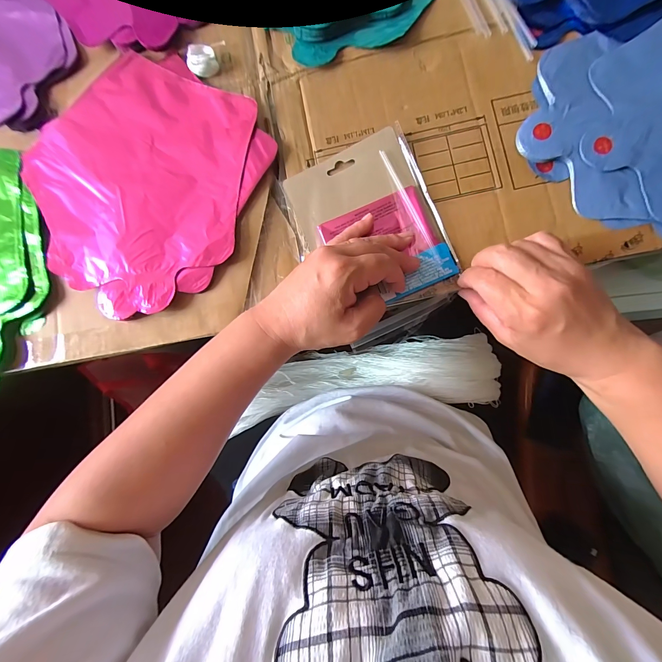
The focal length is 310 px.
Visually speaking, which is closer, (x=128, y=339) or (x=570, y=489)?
(x=128, y=339)

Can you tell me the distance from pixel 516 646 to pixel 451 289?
0.23m

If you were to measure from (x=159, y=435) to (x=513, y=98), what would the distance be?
42.0 centimetres

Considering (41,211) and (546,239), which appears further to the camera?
(41,211)

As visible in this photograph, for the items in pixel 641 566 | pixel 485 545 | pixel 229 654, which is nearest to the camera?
pixel 229 654

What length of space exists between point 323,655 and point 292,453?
21.2 cm

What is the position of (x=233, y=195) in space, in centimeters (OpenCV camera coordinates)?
(-9.4, -13.0, 30.2)

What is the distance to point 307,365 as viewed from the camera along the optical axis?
0.50 m

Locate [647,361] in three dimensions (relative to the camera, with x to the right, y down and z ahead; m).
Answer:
(0.214, 0.020, 0.212)

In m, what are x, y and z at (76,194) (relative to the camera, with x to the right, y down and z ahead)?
(-0.259, -0.139, 0.319)

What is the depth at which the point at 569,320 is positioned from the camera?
8.28 inches

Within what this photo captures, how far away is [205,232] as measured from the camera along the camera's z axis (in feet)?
0.97

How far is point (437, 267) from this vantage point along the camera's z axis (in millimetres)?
281

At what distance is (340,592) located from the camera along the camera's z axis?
0.15 meters

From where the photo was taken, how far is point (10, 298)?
31.5 cm

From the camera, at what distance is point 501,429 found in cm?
58.5

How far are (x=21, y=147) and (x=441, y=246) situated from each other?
44.9 cm

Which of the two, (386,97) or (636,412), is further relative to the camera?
(386,97)

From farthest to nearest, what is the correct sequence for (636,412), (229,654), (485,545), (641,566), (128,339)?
(641,566)
(128,339)
(636,412)
(485,545)
(229,654)

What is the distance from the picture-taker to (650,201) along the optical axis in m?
0.27

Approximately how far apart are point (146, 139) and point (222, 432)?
0.30 m

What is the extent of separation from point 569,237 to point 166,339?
38.0cm

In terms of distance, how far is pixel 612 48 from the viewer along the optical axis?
286 millimetres
